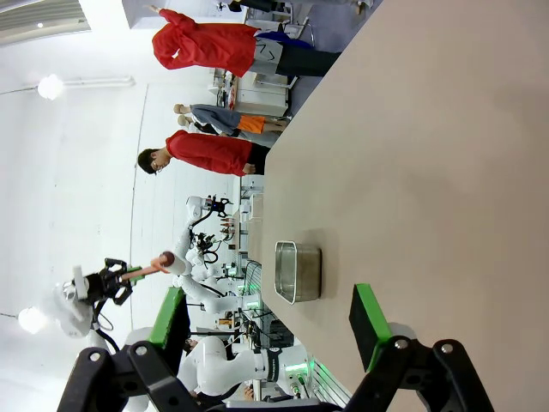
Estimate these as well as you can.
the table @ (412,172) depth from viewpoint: 33.7 cm
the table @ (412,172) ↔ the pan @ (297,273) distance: 30.9 cm
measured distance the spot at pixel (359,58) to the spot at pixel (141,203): 452.8 cm
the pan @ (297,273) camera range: 57.3 cm
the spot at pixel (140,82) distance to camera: 469.0 cm
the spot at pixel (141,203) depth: 443.8 cm
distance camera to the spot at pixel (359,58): 46.7 cm
